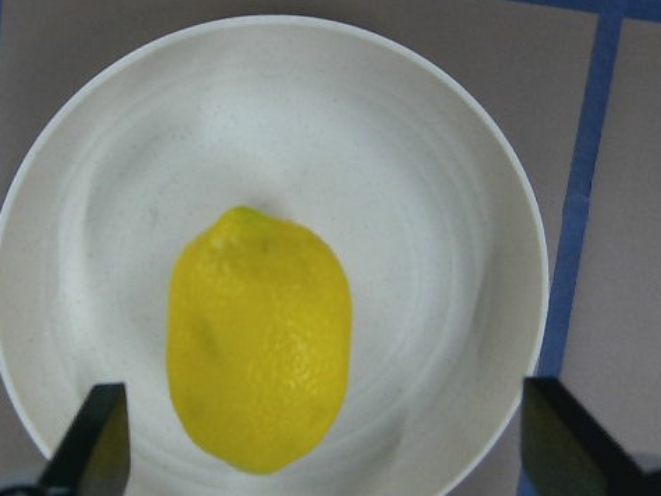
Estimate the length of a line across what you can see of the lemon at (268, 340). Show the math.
Real size ~ 5.5 cm
Opposite edges: (169, 337), (348, 344)
Apparent size = sqrt((348 - 169)**2 + (344 - 337)**2) = 179 px
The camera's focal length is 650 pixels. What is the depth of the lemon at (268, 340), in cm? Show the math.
Distance from the camera = focal length * real size / apparent size = 650 * 5.5 / 179 = 20.0 cm
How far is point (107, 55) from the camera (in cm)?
24.1
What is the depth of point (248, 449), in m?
0.20
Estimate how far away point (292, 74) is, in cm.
23.7
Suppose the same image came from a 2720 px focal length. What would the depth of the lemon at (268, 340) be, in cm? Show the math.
Distance from the camera = focal length * real size / apparent size = 2720 * 5.5 / 179 = 83.6 cm
